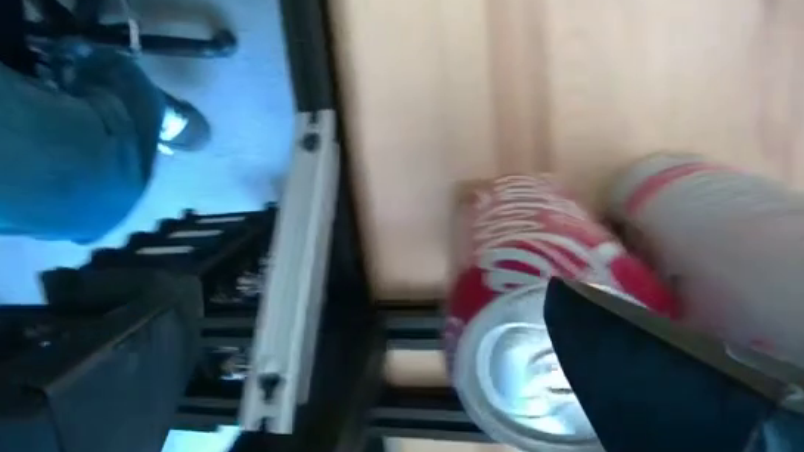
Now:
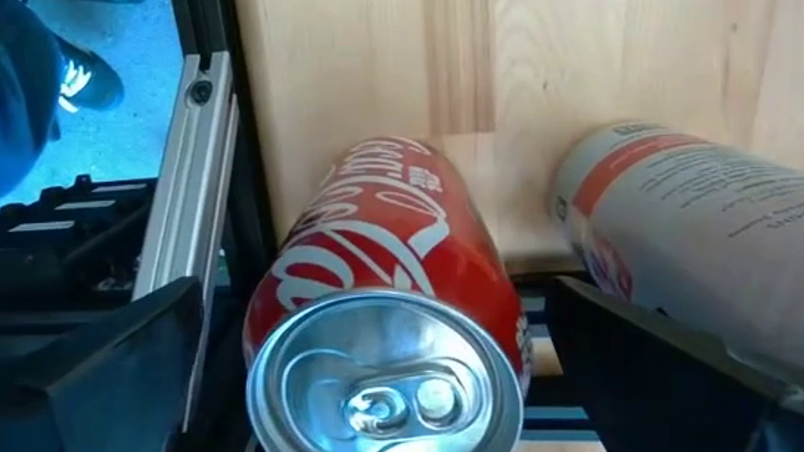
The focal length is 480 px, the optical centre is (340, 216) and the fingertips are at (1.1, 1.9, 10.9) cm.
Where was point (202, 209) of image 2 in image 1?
[314, 234]
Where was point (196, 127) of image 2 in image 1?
[307, 171]
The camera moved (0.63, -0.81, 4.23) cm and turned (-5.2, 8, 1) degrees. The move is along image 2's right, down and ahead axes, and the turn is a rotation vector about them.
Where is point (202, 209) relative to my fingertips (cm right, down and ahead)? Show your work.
Same point in image 1: (314, 234)
Lens distortion: small
Without the rotation = (314, 234) rotated by (5.2, -8, -1) degrees = (246, 191)
Disparity in x = 246 - 202 = 44 px
Pixels from centre = 246 - 340 = -94 px
Depth = (focal length * move right - pixels from centre * move ahead) / disparity = (480 * 0.63 - (-94) * 4.23) / 44 = (302.4 - (-397.62)) / 44 = 700.02 / 44 = 15.9 cm
Right of the camera = (x - centre x) * depth / focal length = (202 - 340) * 15.9 / 480 = -4.6 cm
Down from the camera = (y - centre y) * depth / focal length = (209 - 216) * 15.9 / 480 = -0.2 cm
From the fingertips = (right, down, depth) - fingertips = (-4.6, -0.2, 15.9) - (1.1, 1.9, 10.9) = (-5.7, -2.1, 5.0) cm
Is that point where the fingertips would close? no
